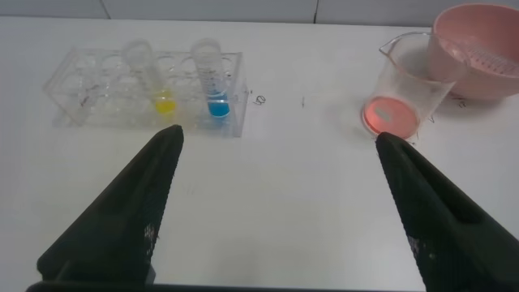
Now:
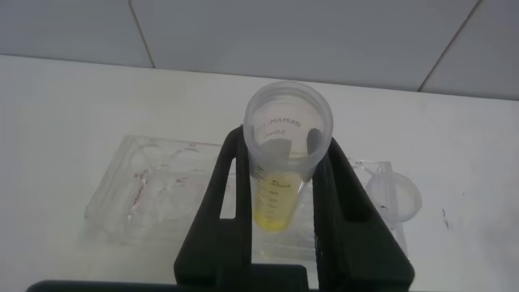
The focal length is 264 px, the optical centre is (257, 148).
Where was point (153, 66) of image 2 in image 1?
[108, 17]
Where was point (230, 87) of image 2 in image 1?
[165, 29]
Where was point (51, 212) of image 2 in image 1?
[29, 114]
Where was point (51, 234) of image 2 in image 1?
[29, 126]
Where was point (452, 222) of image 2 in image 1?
[308, 105]
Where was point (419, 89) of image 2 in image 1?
[314, 21]
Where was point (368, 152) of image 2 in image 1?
[260, 65]
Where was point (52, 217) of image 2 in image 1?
[30, 117]
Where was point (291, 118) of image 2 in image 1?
out of view
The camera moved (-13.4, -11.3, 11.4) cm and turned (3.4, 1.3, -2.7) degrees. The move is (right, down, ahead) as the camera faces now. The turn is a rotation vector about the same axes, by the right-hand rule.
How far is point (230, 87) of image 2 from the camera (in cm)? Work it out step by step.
In image 1: (165, 29)
Lens distortion: small
Corrected for the turn = (165, 29) rotated by (-3.4, -1.3, 2.7) degrees = (166, 42)
Disparity in x = 166 − 230 = -64 px
Pixels from centre = 166 − 257 = -91 px
Depth = (focal length × move right − pixels from centre × move ahead) ÷ disparity = (264 × (-13.4) − (-91) × 11.4) ÷ (-64) = (-3537.6 − (-1037.4)) ÷ (-64) = -2500.2 ÷ (-64) = 39.1 cm
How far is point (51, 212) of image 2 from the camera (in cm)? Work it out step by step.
In image 1: (29, 114)
Lens distortion: small
Corrected for the turn = (29, 114) rotated by (-3.4, -1.3, 2.7) degrees = (22, 118)
Disparity in y = 118 − 212 = -94 px
Pixels from centre = 118 − 148 = -30 px
Depth = (focal length × move down − pixels from centre × move ahead) ÷ disparity = (264 × (-11.3) − (-30) × 11.4) ÷ (-94) = (-2983.2 − (-342)) ÷ (-94) = -2641.2 ÷ (-94) = 28.1 cm
